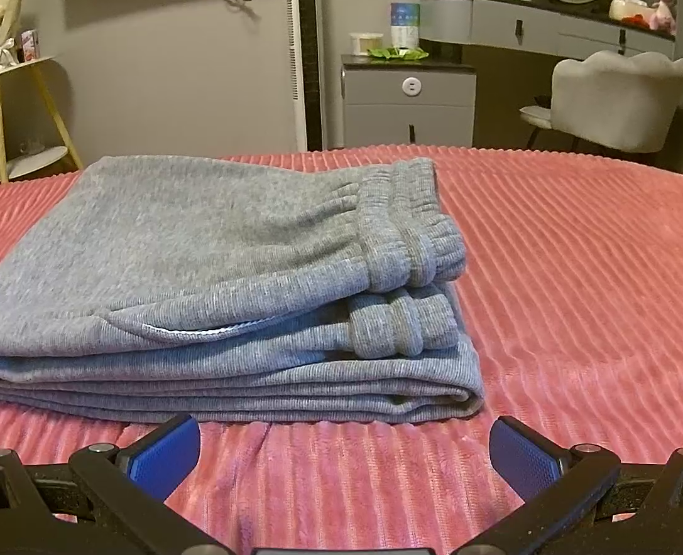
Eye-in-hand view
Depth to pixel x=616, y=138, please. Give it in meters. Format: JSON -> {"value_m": 1.23}
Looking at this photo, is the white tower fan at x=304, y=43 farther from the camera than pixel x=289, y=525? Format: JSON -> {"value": true}
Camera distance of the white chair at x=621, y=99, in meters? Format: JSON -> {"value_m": 1.14}
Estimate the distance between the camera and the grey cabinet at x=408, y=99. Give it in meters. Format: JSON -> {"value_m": 1.41}
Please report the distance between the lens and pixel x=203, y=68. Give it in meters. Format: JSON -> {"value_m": 1.80}
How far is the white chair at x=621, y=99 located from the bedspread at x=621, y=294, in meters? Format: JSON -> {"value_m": 1.17}
